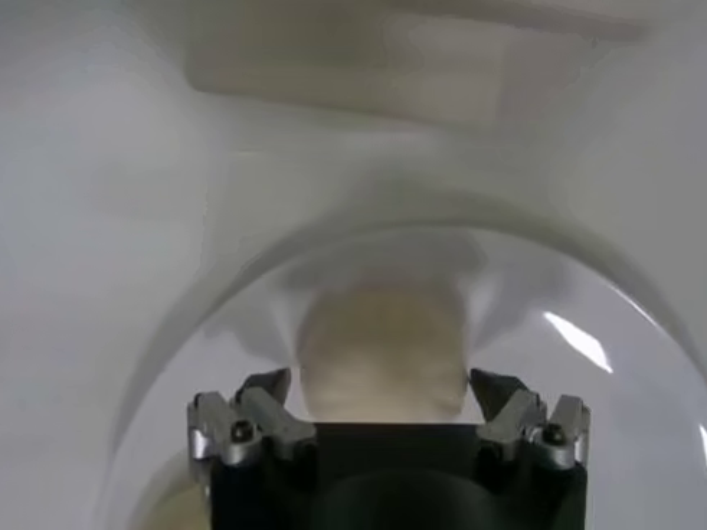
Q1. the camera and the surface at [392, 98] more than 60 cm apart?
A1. no

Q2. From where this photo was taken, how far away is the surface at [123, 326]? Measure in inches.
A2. Roughly 9.4 in.

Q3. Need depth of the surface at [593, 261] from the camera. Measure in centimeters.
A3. About 25.6 cm.

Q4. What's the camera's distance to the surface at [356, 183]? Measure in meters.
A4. Its depth is about 0.250 m.

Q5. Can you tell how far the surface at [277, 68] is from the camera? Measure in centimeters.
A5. About 25.1 cm from the camera.

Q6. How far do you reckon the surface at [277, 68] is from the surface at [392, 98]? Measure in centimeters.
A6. About 6.3 cm.

